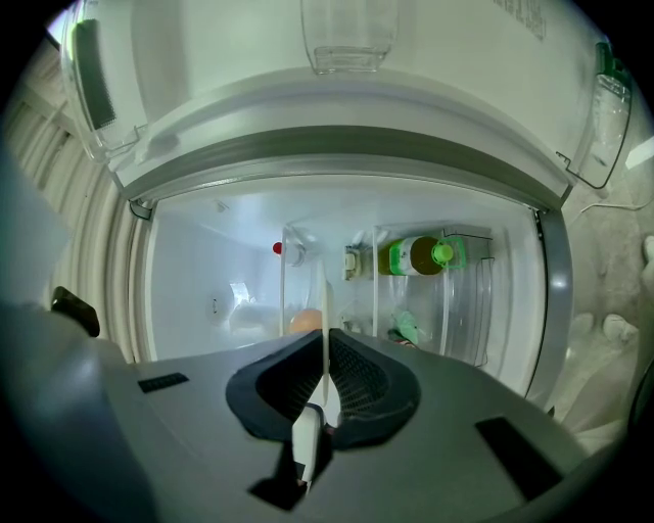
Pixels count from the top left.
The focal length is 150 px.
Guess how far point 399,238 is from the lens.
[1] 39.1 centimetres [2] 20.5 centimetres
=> 1
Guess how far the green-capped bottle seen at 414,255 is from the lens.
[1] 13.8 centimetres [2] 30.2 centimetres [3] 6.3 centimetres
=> 2
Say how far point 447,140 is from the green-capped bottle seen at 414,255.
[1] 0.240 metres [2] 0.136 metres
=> 1
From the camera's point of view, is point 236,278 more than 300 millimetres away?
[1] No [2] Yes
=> 2
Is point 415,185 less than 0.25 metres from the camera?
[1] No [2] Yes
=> 2
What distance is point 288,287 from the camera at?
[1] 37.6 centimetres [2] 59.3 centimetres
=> 2
